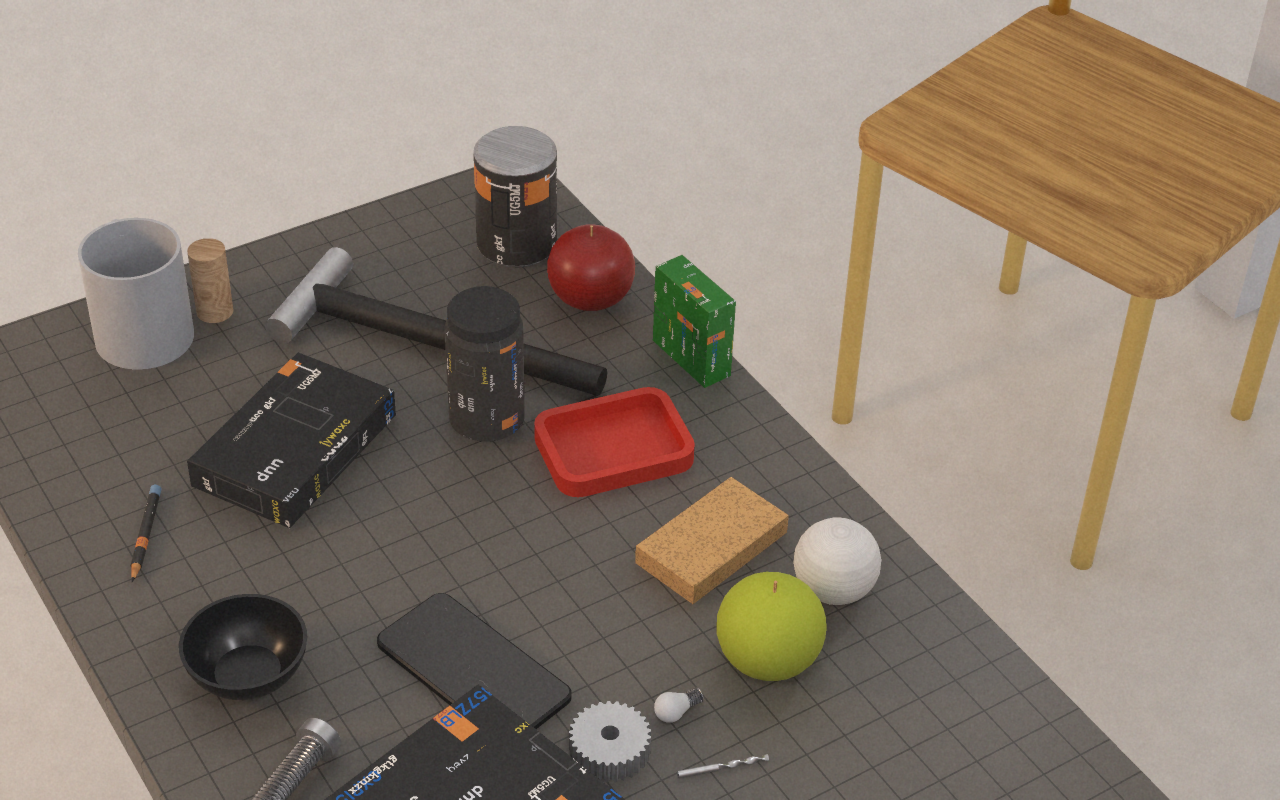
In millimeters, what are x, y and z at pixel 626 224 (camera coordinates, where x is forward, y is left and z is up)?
(3124, 20, 258)

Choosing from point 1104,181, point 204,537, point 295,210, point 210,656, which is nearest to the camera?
point 210,656

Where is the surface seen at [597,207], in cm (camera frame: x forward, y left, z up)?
(315.3, 6.3, 28.6)

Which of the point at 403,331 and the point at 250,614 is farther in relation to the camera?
the point at 403,331

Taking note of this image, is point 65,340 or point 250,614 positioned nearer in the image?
point 250,614

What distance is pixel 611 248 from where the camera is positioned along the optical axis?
1852mm

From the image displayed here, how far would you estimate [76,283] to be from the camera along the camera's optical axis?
9.818ft

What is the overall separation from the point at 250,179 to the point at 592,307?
144.6 cm

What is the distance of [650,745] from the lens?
1.518m

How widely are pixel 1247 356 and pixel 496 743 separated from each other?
1.621 metres

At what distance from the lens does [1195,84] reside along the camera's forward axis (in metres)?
2.605

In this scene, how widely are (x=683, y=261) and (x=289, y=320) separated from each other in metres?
0.345

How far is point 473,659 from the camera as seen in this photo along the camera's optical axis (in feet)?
5.173

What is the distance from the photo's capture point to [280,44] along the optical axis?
3.460 meters

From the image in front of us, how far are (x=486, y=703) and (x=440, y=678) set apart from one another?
0.090 meters

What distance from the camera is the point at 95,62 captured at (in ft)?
11.180

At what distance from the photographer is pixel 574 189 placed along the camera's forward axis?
3.185 meters
